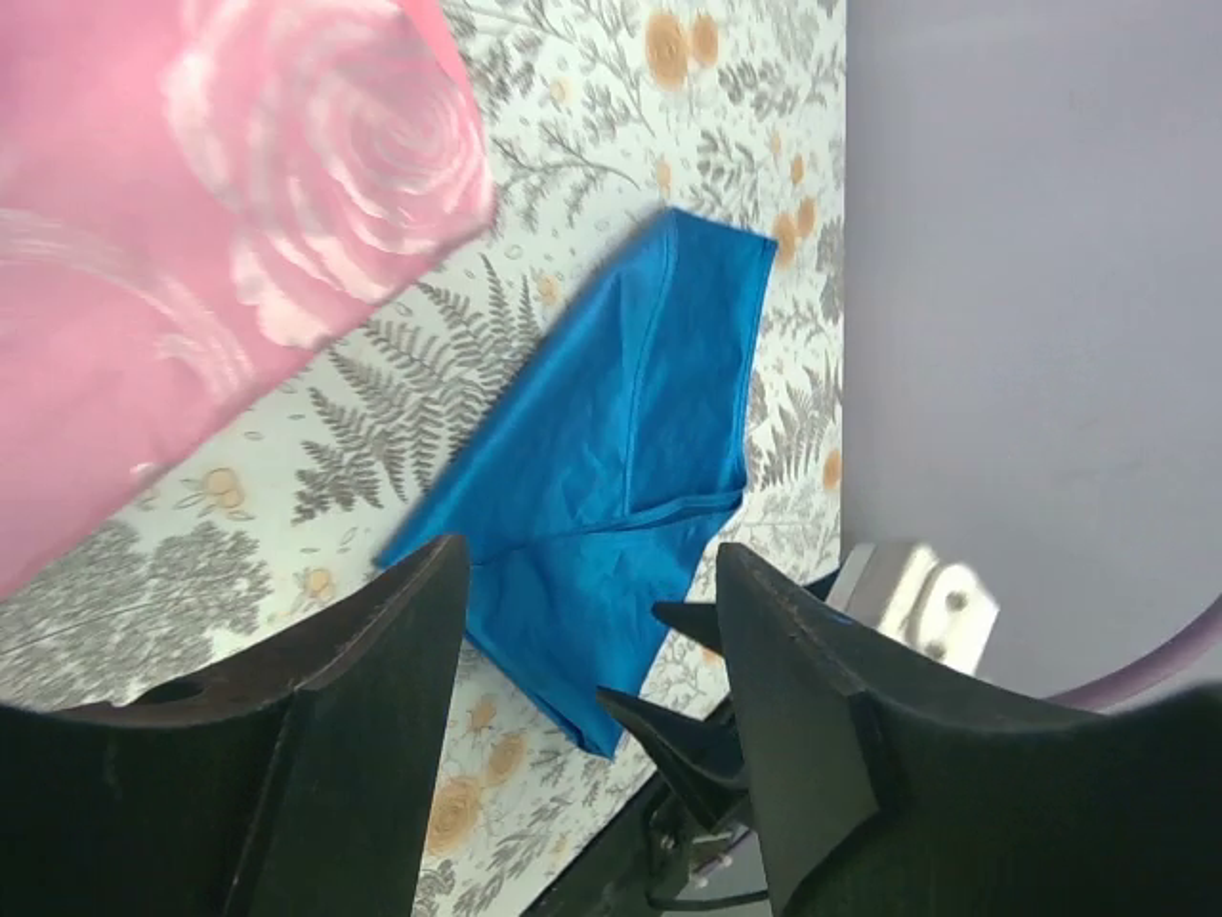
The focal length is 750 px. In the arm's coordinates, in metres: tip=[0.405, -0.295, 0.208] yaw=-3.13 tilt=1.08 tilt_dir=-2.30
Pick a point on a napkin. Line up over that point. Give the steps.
Napkin: pixel (611, 461)
Where the gripper would land: (189, 459)
Error right in the picture ≈ 0.232 m
Error up in the picture ≈ -0.030 m
Picture right, in the arm's axes = (cos(yaw), sin(yaw)) = (cos(-3.13), sin(-3.13)) = (-1.000, -0.012)
Picture up, in the arm's axes = (-sin(yaw), cos(yaw)) = (0.012, -1.000)
Move = error right * picture right + error up * picture up = 0.232 * (-1.000, -0.012) + (-0.030) * (0.012, -1.000) = (-0.232, 0.027) m
Target = tip + move = (0.405, -0.295) + (-0.232, 0.027) = (0.173, -0.268) m
Length of the move = sqrt((-0.232)^2 + 0.027^2) = 0.234 m
Lined up already (within 0.02 m)? 0.234 >= 0.02, so no
